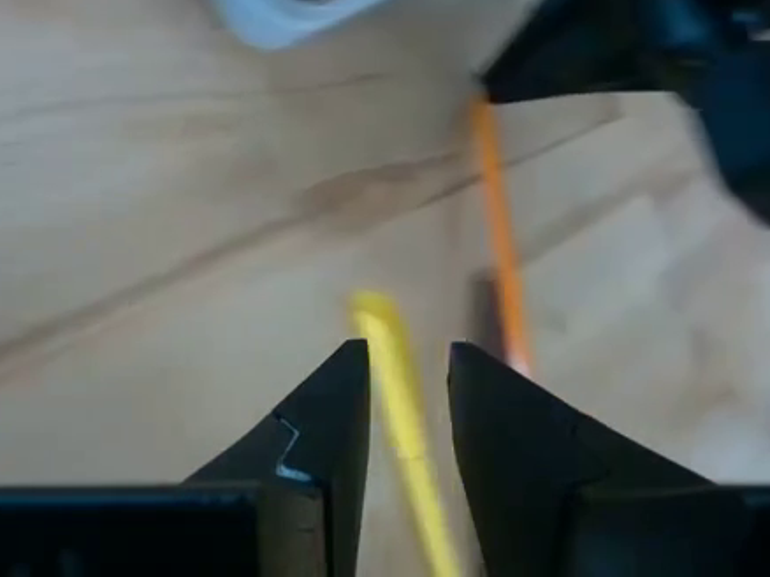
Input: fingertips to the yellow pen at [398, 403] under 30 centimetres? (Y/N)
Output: Y
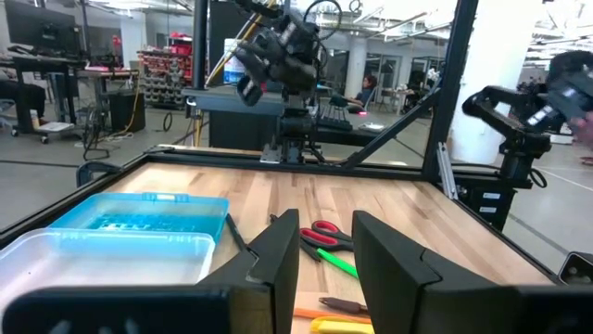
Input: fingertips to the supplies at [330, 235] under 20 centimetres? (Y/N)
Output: N
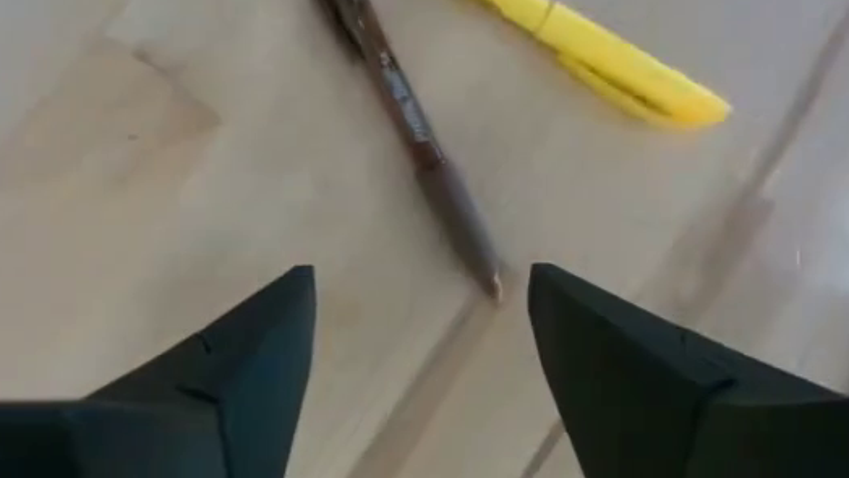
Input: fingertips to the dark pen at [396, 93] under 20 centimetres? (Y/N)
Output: Y
